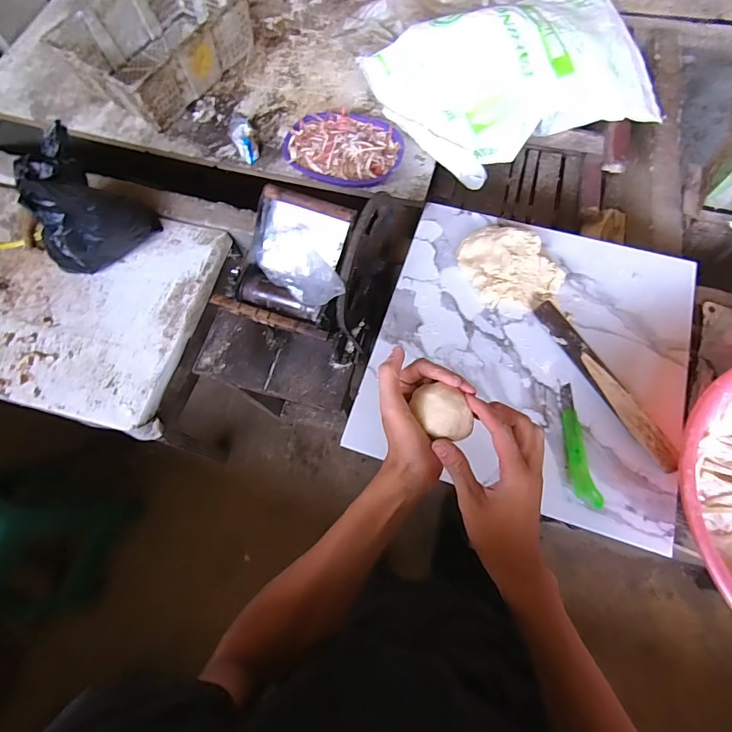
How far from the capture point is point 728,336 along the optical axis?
2.309ft

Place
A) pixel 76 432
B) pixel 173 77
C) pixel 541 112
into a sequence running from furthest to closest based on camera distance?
pixel 76 432
pixel 173 77
pixel 541 112

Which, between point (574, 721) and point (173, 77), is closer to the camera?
point (574, 721)

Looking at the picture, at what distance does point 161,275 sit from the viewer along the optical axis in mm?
1093

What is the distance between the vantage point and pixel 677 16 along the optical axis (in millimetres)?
1253

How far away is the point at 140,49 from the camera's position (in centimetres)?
131.7

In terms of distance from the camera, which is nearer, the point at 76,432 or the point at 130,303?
the point at 130,303

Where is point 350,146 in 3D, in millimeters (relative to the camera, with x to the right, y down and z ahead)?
(-37, -541, 1028)

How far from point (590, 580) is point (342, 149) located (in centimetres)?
149.0

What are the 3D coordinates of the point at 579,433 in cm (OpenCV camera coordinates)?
(32.8, 10.2, 65.7)

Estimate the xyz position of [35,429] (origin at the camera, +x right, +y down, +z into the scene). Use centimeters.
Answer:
(-107.2, 20.1, 145.4)

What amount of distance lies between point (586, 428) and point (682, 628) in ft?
3.767

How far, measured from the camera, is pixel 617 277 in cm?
74.6

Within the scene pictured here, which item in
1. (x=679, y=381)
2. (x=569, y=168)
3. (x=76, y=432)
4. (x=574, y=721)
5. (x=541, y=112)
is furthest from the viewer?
(x=76, y=432)

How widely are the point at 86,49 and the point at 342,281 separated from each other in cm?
121.5

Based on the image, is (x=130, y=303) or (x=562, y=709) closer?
(x=562, y=709)

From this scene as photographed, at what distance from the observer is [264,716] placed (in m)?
0.279

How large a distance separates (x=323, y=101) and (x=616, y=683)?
195.4 centimetres

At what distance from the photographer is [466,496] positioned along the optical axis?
37.8 centimetres

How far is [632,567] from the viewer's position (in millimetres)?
1386

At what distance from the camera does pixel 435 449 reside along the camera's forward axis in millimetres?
389

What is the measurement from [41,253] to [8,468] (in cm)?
72.3

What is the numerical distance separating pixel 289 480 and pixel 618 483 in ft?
3.510
